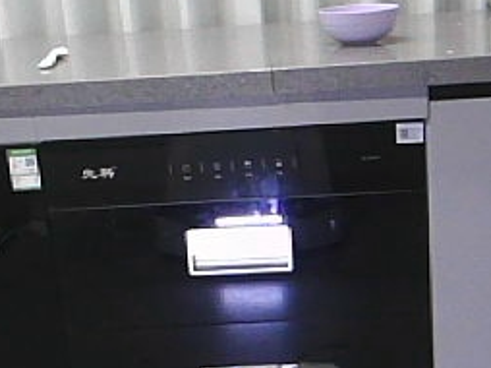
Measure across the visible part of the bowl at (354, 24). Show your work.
Real span ≈ 11.4 cm
Edge pixels: (321, 24), (393, 24)
Apparent span = 393 - 321 = 72 px
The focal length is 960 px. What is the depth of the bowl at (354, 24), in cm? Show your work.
Distance from the camera = focal length · real span / apparent span = 960 · 11.4 / 72 = 152.0 cm
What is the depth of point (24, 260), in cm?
149.4
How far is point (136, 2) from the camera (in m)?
2.008
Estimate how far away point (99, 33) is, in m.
1.985
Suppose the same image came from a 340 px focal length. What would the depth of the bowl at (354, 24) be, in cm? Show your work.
Distance from the camera = focal length · real span / apparent span = 340 · 11.4 / 72 = 53.8 cm
